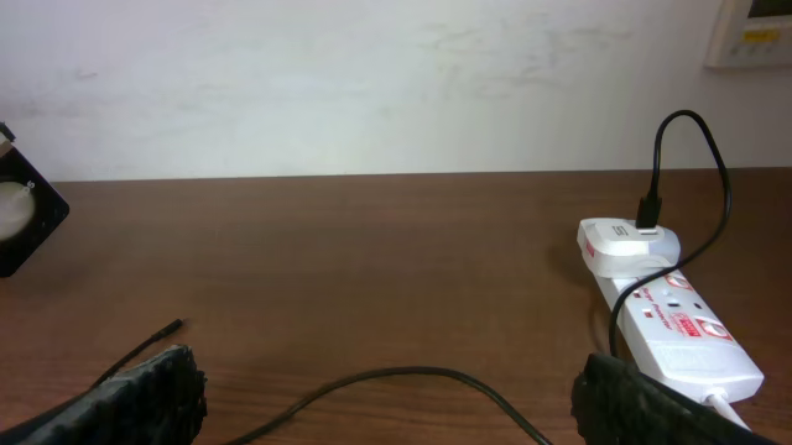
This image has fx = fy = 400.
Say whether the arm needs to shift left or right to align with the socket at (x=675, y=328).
From what I can see, right.
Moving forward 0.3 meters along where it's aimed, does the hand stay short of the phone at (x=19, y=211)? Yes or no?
no
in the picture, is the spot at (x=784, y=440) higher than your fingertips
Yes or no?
No.
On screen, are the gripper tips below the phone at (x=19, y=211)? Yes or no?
Yes.
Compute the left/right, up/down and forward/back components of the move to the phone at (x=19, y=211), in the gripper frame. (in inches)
Go 10.5 inches left, 1.6 inches down and 7.3 inches forward.
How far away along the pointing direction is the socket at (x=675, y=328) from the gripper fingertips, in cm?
15.8 centimeters in the pointing direction.
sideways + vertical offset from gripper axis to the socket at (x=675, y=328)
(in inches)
Shift 8.0 inches right and 4.6 inches down.
